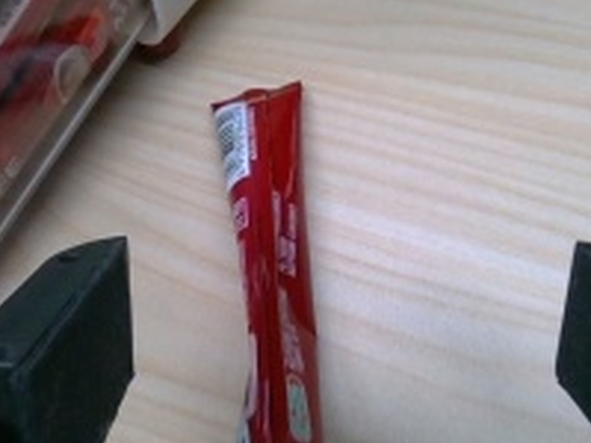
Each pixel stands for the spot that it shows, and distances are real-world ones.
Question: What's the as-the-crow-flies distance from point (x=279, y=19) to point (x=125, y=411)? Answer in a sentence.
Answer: The direct distance between point (x=279, y=19) and point (x=125, y=411) works out to 5.2 inches.

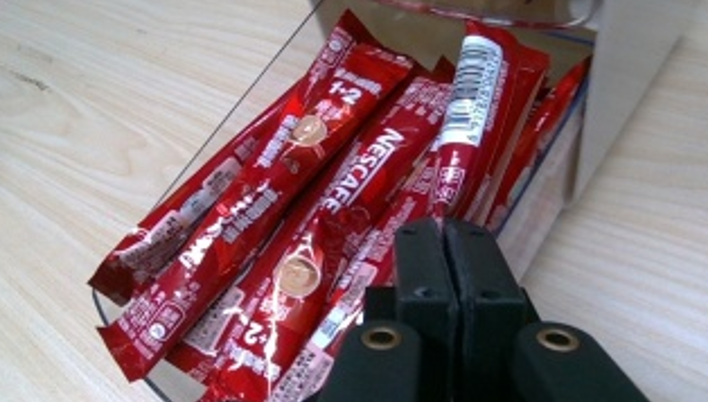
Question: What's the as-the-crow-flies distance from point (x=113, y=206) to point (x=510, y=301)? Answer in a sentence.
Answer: The direct distance between point (x=113, y=206) and point (x=510, y=301) works out to 11.0 inches.

